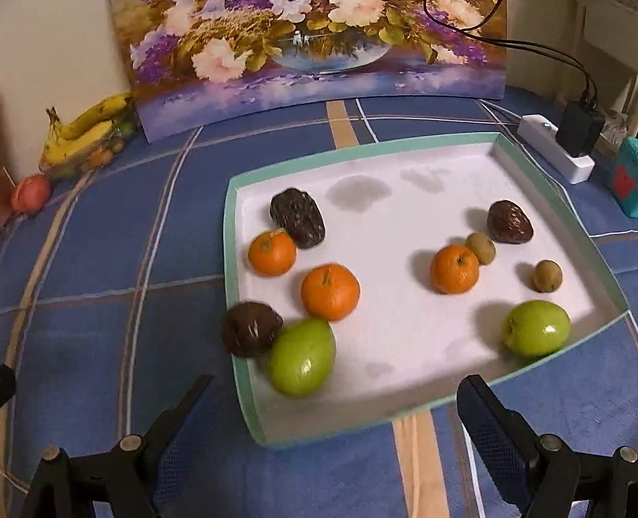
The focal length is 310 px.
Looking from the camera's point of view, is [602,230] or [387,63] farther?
[387,63]

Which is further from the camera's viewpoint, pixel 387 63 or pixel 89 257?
pixel 387 63

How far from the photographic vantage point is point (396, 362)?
0.627 feet

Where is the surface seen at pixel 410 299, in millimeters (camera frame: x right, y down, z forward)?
(66, 28, 217)

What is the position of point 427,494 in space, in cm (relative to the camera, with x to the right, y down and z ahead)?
(6.3, 13.8, 13.8)

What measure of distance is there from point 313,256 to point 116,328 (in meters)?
0.189

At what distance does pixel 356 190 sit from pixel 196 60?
32.6 centimetres

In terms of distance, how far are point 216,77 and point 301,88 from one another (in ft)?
0.422

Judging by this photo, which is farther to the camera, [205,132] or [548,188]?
[205,132]

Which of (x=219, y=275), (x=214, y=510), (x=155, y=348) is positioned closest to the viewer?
(x=214, y=510)

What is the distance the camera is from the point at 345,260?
243mm

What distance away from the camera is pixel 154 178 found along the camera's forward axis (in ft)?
1.192

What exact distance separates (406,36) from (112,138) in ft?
1.600

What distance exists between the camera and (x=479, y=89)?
0.407 metres

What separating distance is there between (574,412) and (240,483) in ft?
0.772

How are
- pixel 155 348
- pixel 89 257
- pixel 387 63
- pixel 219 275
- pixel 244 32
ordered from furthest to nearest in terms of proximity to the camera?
pixel 387 63
pixel 244 32
pixel 89 257
pixel 219 275
pixel 155 348

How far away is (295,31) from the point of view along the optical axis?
1.168 ft

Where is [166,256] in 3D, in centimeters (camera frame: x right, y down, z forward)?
(-14.6, -0.5, 27.7)

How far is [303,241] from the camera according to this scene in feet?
0.800

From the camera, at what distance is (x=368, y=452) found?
160 mm

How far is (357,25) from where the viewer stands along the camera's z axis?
0.352 metres

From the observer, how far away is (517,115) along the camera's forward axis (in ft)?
1.193

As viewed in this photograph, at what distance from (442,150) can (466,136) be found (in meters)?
0.032
